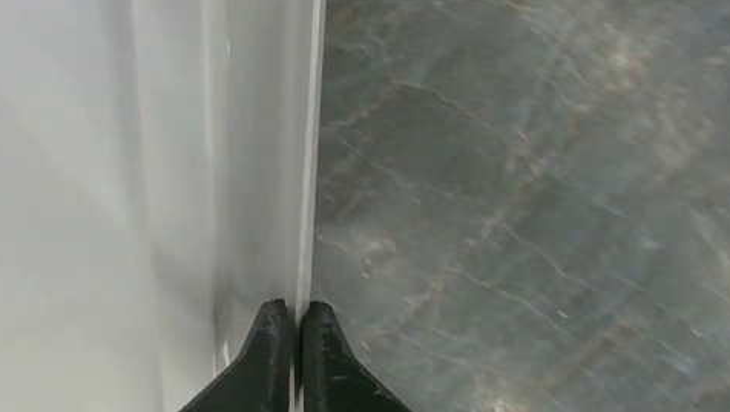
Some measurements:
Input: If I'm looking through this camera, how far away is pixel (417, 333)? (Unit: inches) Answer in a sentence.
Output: The camera is 7.0 in from pixel (417, 333).
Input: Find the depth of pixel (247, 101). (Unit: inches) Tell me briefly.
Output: Close to 5.8 in.
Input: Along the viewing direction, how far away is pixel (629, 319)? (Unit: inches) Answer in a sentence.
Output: It's about 7.1 in away.
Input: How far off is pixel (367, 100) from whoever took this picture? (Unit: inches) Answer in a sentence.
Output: I'd estimate 5.9 in.
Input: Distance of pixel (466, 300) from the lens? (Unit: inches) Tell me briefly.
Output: 6.9 in.
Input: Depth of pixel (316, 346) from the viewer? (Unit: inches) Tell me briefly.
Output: 4.3 in.
